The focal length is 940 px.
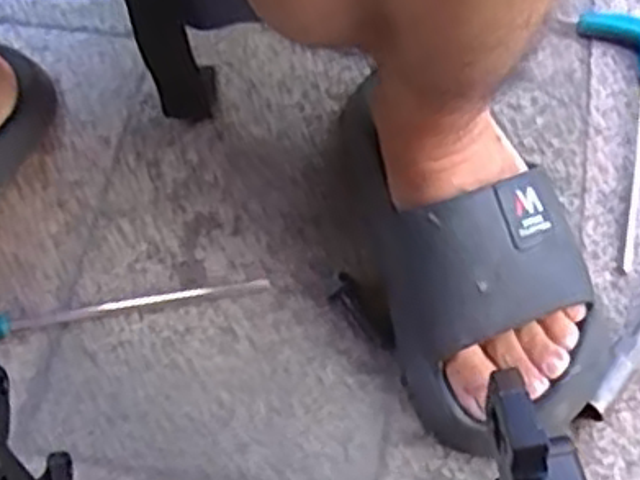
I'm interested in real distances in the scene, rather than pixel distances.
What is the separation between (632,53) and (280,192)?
0.26 meters

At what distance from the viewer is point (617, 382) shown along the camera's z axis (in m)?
0.50

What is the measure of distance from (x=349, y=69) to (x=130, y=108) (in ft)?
0.49

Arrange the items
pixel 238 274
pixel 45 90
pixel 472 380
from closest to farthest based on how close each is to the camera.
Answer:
pixel 472 380 < pixel 238 274 < pixel 45 90

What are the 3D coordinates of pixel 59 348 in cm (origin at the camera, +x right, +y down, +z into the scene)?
(-14.9, 6.2, 55.6)

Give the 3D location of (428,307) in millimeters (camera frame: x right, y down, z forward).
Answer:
(58, 36, 507)

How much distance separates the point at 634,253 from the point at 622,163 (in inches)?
2.51

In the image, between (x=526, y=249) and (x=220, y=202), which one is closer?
(x=526, y=249)

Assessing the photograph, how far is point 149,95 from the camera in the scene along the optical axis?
643 mm

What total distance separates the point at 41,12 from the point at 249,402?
1.083 ft

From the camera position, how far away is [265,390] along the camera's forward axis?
53.5 cm

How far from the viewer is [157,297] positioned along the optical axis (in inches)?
22.31

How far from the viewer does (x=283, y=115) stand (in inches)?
24.65

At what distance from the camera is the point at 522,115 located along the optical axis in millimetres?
613

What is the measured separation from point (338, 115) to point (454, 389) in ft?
0.68

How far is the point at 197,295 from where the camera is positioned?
0.56 metres

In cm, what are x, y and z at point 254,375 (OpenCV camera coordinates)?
(-3.7, 7.7, 54.0)

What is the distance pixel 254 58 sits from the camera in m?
0.65

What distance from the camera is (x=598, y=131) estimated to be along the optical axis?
60.3 centimetres

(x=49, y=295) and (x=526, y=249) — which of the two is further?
(x=49, y=295)

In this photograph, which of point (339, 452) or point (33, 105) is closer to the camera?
point (339, 452)

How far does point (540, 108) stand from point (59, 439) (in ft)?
1.18

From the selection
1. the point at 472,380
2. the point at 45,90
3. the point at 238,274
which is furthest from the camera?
the point at 45,90
